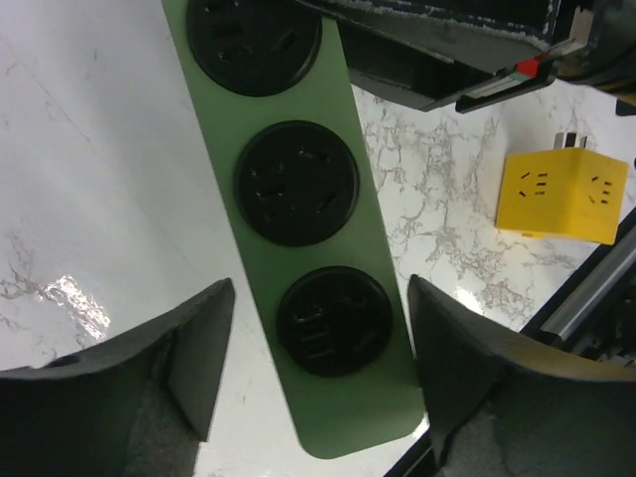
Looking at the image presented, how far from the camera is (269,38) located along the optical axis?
104mm

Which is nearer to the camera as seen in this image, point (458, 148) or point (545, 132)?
point (458, 148)

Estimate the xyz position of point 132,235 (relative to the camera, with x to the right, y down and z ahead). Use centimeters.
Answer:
(-10.1, -0.3, 20.5)

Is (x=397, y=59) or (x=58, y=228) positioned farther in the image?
(x=58, y=228)

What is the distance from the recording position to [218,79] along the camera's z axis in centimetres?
10.4

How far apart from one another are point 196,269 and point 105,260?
0.046 meters

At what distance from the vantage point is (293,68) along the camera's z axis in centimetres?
10.6

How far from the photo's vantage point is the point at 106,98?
194 mm

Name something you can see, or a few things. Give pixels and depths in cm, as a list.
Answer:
- strip (299, 119): 11.0 cm

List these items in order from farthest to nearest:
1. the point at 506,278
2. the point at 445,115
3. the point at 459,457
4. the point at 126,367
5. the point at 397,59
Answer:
the point at 506,278 > the point at 445,115 > the point at 397,59 > the point at 459,457 > the point at 126,367

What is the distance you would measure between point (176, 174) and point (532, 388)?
0.196 m

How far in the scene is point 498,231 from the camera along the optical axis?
307 millimetres

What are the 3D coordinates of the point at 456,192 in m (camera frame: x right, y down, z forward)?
(0.098, -0.035, 0.287)

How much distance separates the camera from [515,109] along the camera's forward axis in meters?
0.302

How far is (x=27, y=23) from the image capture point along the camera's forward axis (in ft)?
0.586

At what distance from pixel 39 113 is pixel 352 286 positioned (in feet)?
0.577

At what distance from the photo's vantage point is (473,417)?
8.7 centimetres

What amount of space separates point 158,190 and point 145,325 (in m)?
0.126
